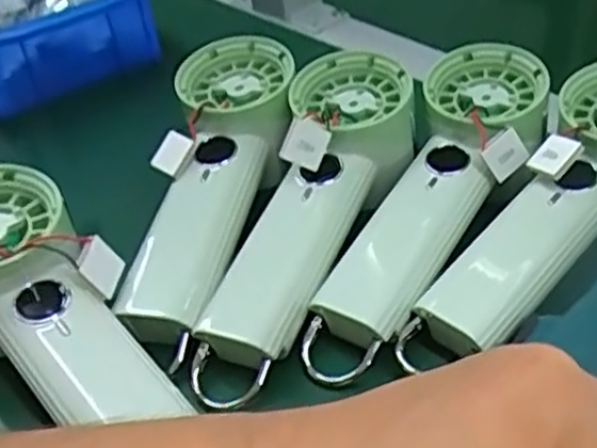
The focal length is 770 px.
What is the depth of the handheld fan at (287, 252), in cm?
35.8
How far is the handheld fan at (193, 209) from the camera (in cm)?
37.9
